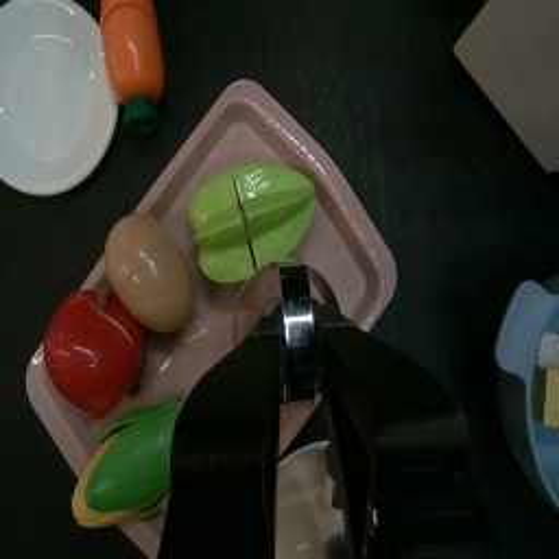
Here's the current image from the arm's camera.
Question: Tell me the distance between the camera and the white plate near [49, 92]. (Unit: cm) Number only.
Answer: 23.2

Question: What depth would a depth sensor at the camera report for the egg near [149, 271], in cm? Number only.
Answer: 19.1

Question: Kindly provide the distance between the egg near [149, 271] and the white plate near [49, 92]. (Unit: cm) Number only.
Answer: 13.2

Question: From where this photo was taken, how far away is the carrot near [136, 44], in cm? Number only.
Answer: 20.6

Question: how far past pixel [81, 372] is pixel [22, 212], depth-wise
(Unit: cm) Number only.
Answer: 4.9

